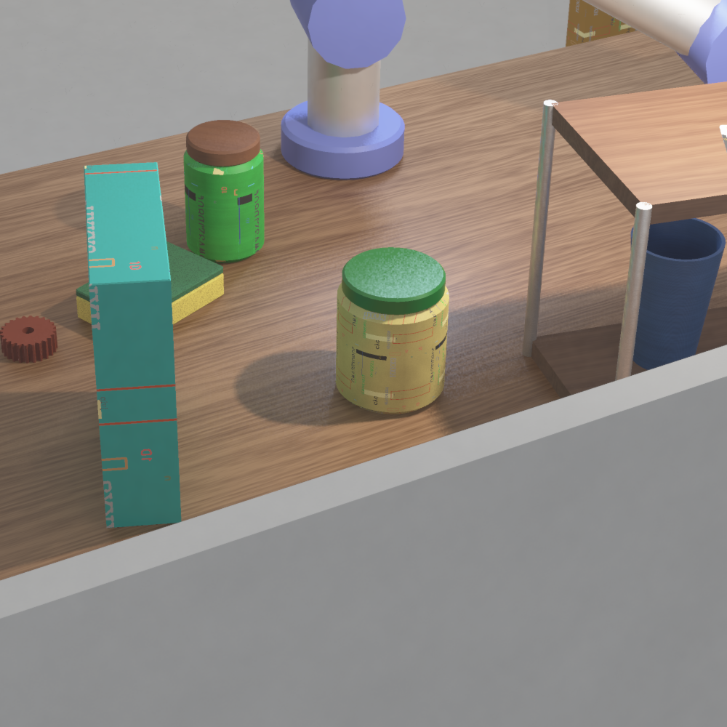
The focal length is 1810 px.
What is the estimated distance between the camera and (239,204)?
1.566 meters

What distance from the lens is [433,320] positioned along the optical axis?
137.4 centimetres

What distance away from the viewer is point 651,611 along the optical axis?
2.826 feet

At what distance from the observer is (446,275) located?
1591 mm

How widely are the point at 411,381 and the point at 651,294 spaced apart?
0.649 ft

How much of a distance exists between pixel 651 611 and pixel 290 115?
1000 mm

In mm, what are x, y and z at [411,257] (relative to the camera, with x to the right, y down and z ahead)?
(37, -82, 1405)

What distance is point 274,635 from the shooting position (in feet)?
2.418

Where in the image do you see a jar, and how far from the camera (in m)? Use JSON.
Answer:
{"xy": [392, 330], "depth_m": 1.364}

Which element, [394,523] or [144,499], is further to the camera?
[144,499]

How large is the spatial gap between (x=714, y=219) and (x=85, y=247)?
0.582 metres

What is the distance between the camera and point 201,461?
53.50 inches

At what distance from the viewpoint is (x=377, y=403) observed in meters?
1.404

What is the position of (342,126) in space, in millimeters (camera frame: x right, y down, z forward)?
(-20, -227, 1726)

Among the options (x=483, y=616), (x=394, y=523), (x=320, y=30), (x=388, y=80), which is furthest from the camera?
(x=388, y=80)

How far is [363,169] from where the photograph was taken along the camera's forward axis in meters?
1.728

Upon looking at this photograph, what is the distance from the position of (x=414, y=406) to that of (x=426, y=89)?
0.596 meters

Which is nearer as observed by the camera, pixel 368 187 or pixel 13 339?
pixel 13 339
